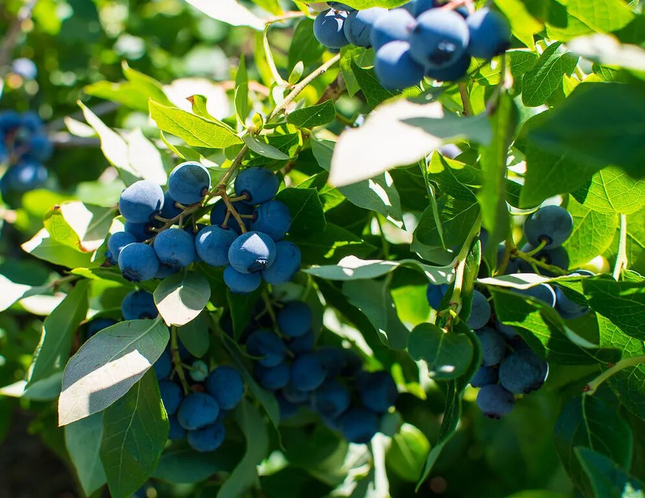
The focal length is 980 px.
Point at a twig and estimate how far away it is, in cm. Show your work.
Pixel: (302, 87)
Endpoints: (266, 119), (340, 54)
Apparent size = sqrt((340 - 266)^2 + (119 - 54)^2) = 98 px
Physical size: about 3.4 cm
Depth = focal length * physical size / apparent size = 980 * 3.4 / 98 = 34.0 cm
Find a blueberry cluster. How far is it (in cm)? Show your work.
Pixel: (505, 340)
Endpoints: (485, 414), (555, 207)
Apparent size = sqrt((555 - 485)^2 + (414 - 207)^2) = 219 px
Physical size: about 7.7 cm
Depth = focal length * physical size / apparent size = 980 * 7.7 / 219 = 34.5 cm
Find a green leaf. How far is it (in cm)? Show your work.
Pixel: (408, 136)
Endpoints: (332, 159), (485, 114)
Apparent size = sqrt((485 - 332)^2 + (159 - 114)^2) = 159 px
Physical size: about 4.0 cm
Depth = focal length * physical size / apparent size = 980 * 4.0 / 159 = 24.7 cm
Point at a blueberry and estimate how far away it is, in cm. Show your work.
Pixel: (439, 38)
Endpoints: (416, 61), (461, 16)
Apparent size = sqrt((461 - 416)^2 + (61 - 16)^2) = 64 px
Physical size: about 1.7 cm
Depth = focal length * physical size / apparent size = 980 * 1.7 / 64 = 26.0 cm
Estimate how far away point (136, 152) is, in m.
0.389
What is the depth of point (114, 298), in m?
0.388
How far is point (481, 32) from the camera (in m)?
0.270
